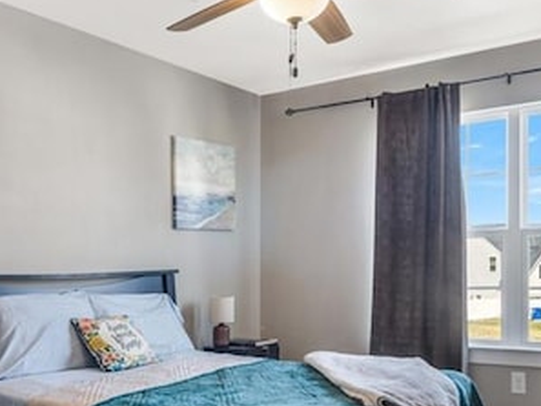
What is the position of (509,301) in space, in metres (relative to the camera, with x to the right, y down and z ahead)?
(1.55, 0.64, 4.28)

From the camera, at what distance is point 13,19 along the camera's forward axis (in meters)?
3.79

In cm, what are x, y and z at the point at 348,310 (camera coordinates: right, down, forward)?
(58, 80, 495)

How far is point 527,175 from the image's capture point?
426cm

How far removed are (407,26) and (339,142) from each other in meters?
1.30

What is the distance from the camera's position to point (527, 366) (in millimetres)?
4126

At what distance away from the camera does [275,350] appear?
15.6 ft

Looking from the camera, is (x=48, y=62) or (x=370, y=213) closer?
(x=48, y=62)

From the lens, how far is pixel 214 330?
4.71m

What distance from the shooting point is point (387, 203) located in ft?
15.1

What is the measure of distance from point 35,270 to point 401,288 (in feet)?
7.55

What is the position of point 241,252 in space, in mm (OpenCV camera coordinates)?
(-224, 389, 5325)

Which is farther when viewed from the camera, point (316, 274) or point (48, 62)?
point (316, 274)

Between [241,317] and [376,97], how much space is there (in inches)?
78.9

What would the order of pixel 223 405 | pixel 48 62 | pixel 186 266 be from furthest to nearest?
pixel 186 266
pixel 48 62
pixel 223 405

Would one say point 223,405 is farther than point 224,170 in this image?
No

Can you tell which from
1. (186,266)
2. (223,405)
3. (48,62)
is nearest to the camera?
(223,405)

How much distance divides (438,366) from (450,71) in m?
1.97

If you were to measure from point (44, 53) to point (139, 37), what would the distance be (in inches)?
23.1

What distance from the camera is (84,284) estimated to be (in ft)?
13.3

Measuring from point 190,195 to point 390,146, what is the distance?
4.79 ft

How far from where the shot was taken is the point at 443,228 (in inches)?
169

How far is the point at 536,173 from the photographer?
4.23 m
